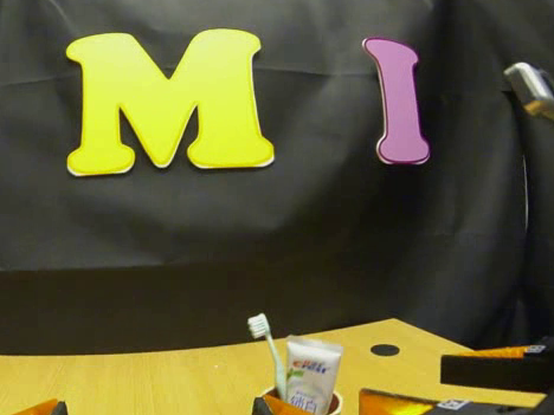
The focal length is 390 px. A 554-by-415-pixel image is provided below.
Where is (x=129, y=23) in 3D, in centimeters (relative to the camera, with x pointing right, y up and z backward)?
(-22.9, 38.3, -56.6)

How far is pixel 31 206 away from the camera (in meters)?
0.484

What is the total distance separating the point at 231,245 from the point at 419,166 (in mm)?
434

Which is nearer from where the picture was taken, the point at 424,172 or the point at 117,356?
the point at 117,356

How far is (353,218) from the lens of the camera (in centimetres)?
68.7

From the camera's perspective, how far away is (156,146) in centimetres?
56.4

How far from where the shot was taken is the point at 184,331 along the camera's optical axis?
1.901 ft

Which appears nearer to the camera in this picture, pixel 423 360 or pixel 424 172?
pixel 423 360

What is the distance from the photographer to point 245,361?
1.803ft

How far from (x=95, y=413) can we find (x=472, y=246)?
0.834 m

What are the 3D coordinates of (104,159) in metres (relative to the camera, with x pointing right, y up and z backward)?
(-0.259, 0.091, -0.535)

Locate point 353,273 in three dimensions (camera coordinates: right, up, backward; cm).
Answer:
(14.9, -13.6, -70.0)

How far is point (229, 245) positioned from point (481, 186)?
61.9 cm

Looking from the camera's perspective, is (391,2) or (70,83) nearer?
(70,83)

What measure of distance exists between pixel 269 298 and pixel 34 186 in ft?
1.447

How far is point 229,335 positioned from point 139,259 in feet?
0.720

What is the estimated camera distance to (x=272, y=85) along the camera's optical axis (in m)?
0.640

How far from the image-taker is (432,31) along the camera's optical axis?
2.536 feet

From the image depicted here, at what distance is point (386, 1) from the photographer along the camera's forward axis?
74.3cm

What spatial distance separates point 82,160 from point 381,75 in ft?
1.934

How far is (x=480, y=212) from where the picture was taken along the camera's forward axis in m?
0.805
